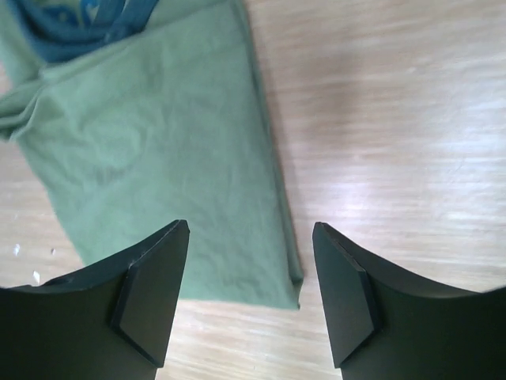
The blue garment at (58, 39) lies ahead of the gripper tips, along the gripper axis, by 149 mm.
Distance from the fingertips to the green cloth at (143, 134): 138 mm.
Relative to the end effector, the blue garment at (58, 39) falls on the left.
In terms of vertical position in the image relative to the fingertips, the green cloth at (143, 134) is further up.
